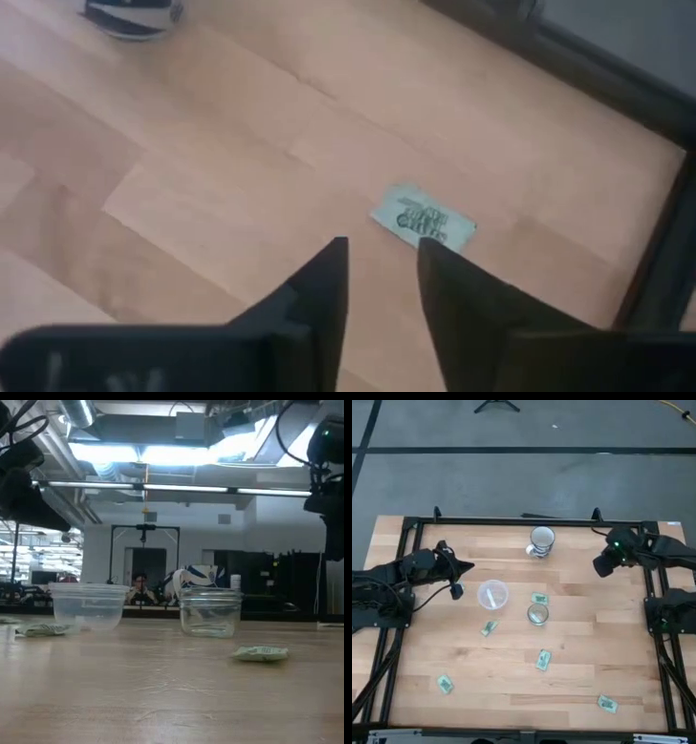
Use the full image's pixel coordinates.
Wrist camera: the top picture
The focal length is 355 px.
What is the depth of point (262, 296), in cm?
21.6
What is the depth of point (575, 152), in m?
0.242
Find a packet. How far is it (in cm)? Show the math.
Location: (421, 223)
Edges: (384, 197), (463, 246)
Size in pixels = sqrt((463 - 384)**2 + (246 - 197)**2) = 93 px
Physical size ~ 6.0 cm
Distance from the camera = focal length * physical size / size in pixels = 355 * 6.0 / 93 = 22.9 cm
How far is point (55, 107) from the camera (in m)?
0.233
